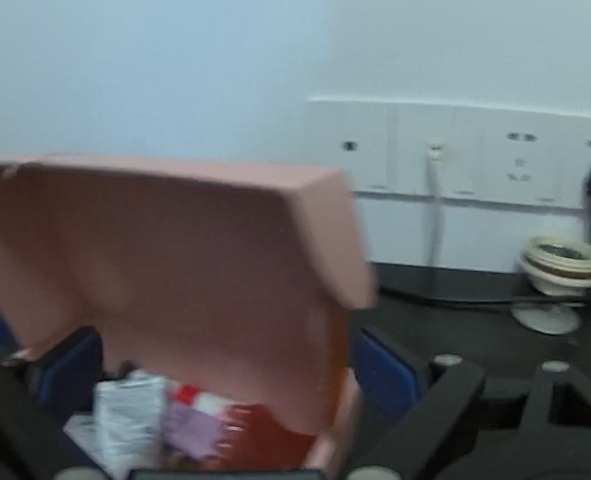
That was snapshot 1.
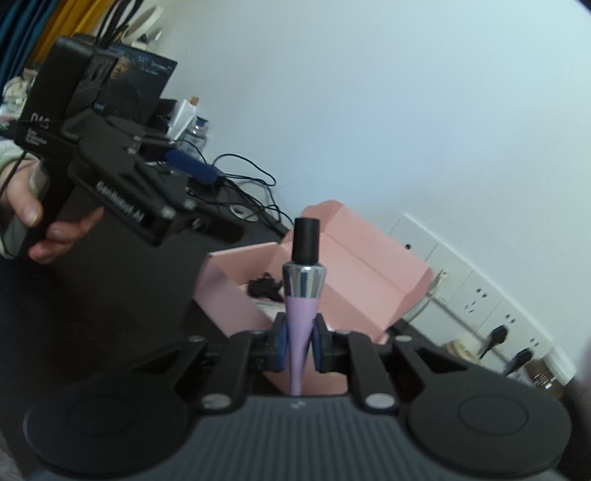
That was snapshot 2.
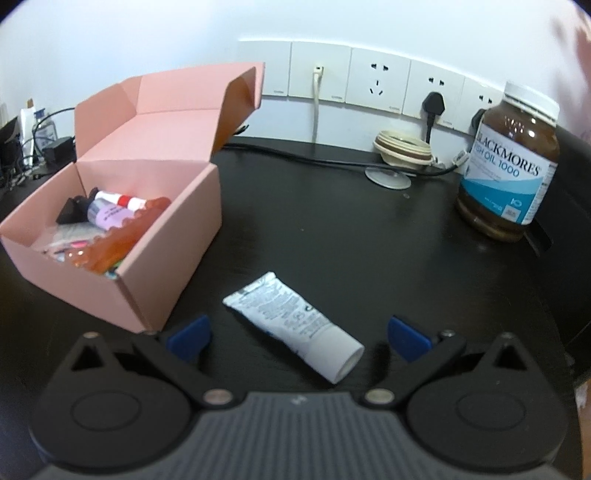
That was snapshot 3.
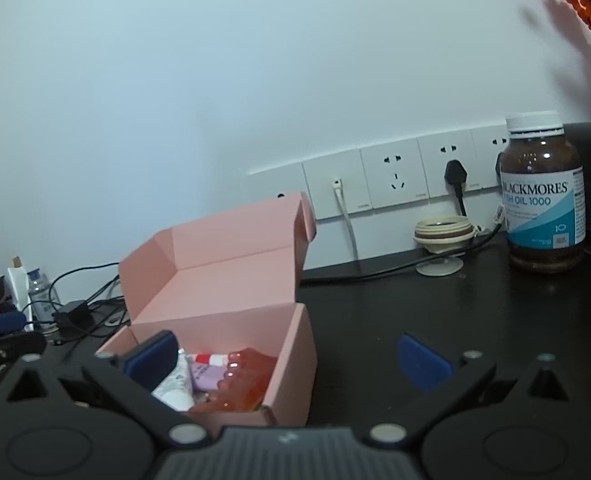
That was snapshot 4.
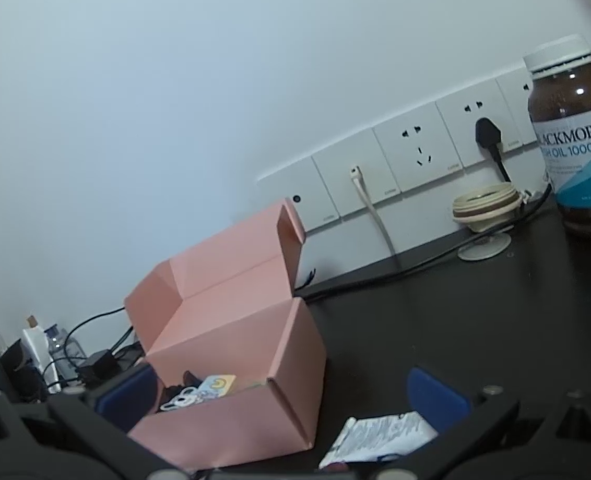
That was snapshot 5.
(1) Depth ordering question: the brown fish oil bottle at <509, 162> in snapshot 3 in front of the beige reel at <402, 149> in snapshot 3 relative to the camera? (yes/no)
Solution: Yes.
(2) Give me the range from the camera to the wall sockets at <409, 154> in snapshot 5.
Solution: Around 45.3 centimetres.
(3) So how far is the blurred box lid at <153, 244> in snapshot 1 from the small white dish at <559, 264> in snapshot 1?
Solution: Looks like 35.1 centimetres.
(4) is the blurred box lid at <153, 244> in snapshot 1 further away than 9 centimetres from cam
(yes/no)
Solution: Yes.
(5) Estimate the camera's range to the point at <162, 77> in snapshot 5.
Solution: Estimated at 51.7 centimetres.
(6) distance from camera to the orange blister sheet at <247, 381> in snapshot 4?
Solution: The orange blister sheet at <247, 381> in snapshot 4 sits about 21.2 centimetres away.
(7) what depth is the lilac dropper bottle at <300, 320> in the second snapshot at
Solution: Maybe 11.1 centimetres.
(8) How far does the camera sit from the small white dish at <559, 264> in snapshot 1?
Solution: Maybe 39.8 centimetres.
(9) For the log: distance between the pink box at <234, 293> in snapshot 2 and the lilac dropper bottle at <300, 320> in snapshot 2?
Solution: They're about 15.7 centimetres apart.
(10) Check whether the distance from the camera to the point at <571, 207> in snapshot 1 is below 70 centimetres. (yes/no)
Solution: Yes.
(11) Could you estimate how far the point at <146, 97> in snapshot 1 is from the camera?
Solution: Depth: 53.4 centimetres.
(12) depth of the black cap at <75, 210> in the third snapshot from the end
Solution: The camera is 19.0 centimetres from the black cap at <75, 210> in the third snapshot from the end.
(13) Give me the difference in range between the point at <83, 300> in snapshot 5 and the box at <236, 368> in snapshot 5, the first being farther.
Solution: The gap is 36.4 centimetres.
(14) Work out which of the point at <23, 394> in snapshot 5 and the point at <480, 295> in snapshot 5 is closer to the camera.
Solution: The nearer one is the point at <480, 295> in snapshot 5.
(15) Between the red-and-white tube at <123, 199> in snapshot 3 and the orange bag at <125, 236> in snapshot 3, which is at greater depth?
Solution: I think the red-and-white tube.
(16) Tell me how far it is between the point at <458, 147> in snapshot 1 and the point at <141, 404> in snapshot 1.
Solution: About 36.8 centimetres apart.
